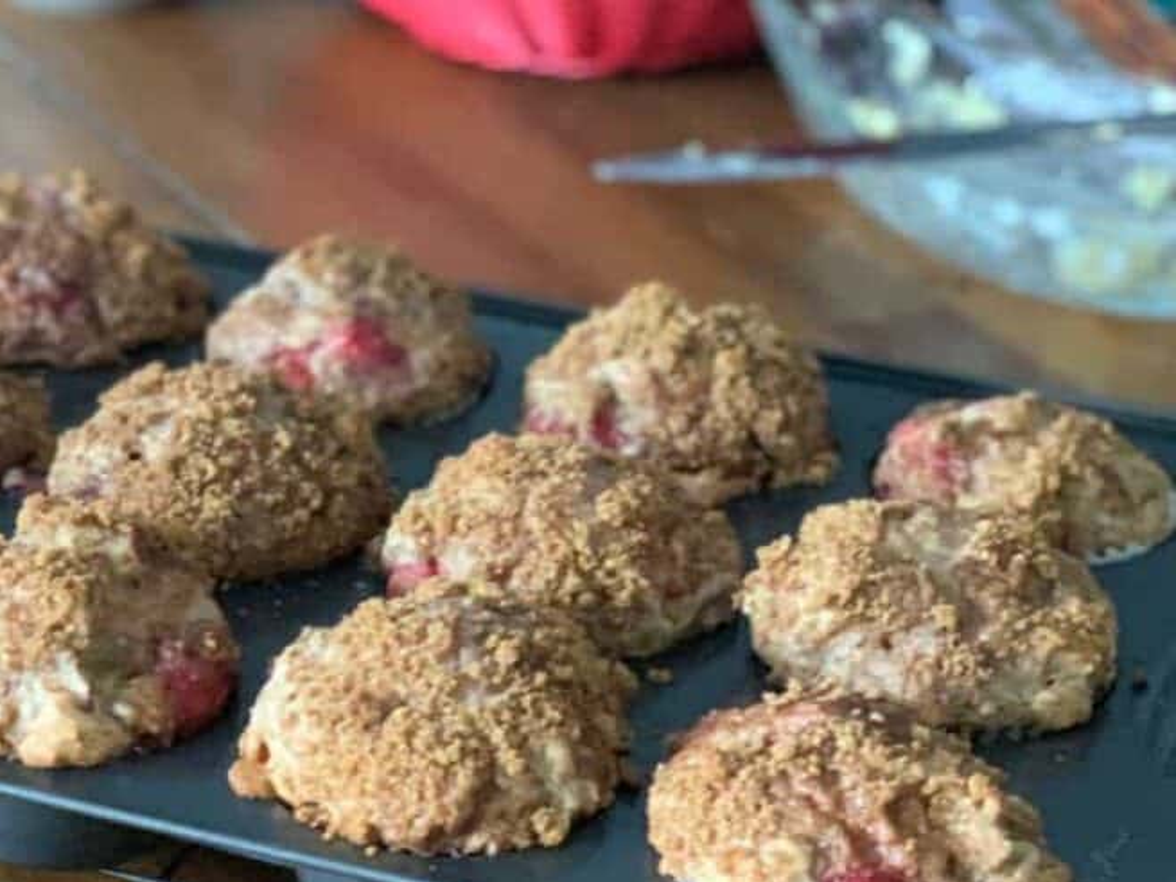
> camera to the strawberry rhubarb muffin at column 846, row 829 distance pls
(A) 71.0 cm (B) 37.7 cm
A
